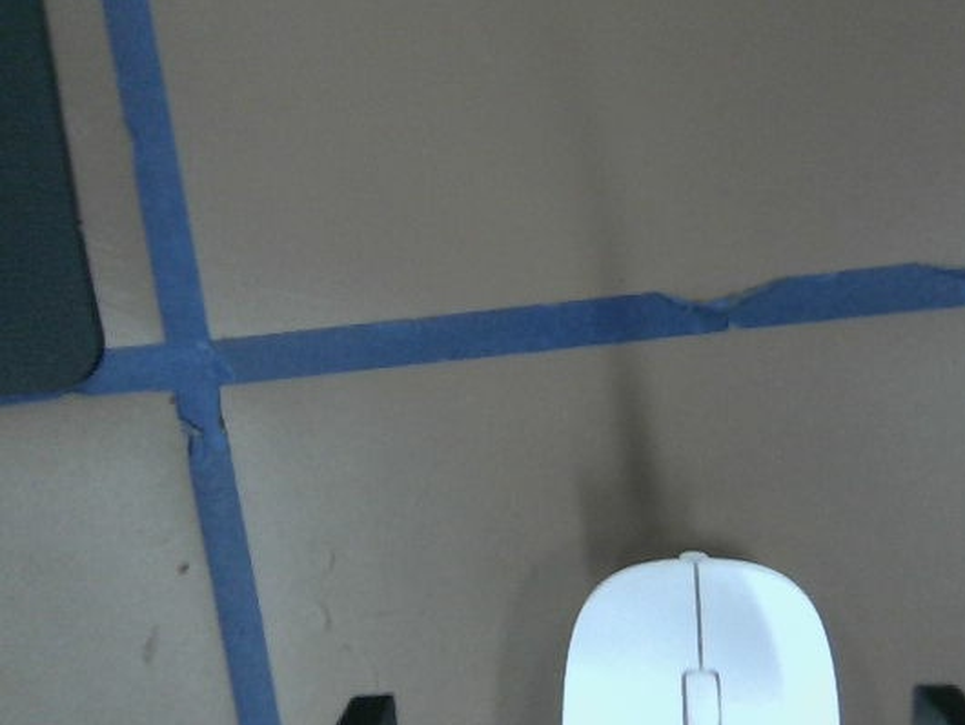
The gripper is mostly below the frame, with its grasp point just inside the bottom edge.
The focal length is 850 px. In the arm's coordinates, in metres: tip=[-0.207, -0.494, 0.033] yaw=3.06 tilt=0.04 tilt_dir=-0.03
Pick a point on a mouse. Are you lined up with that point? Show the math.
Mouse: at (701, 722)
Spot straight below the gripper: (646, 680)
Offset right in the image ≈ 0.011 m
Offset up in the image ≈ -0.008 m
Image right, in the arm's axes = (cos(yaw), sin(yaw)) = (cos(3.06), sin(3.06)) = (-0.997, 0.082)
Image up, in the arm's axes = (-sin(yaw), cos(yaw)) = (-0.082, -0.997)
Move = offset right * image right + offset up * image up = 0.011 * (-0.997, 0.082) + (-0.008) * (-0.082, -0.997) = (-0.010, 0.009) m
Goal = tip + move = (-0.207, -0.494) + (-0.010, 0.009) = (-0.217, -0.485) m
Distance to move = sqrt((-0.010)^2 + 0.009^2) = 0.013 m
Lined up (within 0.02 m)? 0.013 < 0.02, so yes
